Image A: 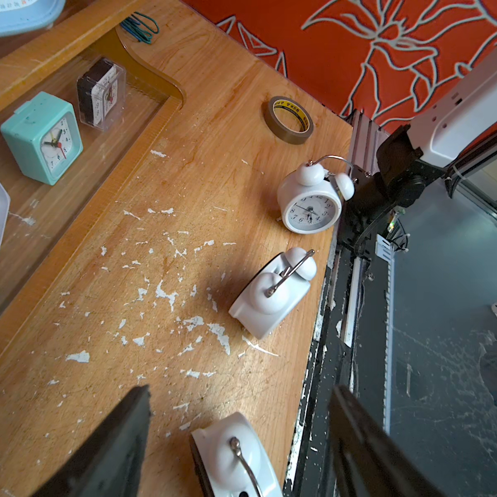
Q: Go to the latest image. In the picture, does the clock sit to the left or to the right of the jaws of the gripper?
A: left
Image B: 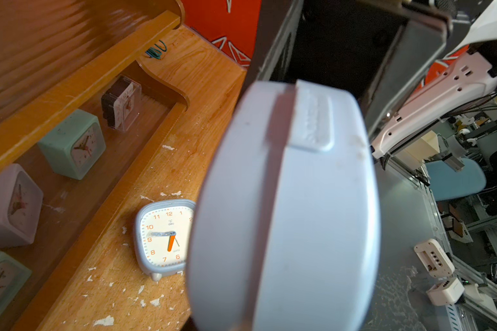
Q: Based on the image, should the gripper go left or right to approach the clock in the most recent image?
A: left
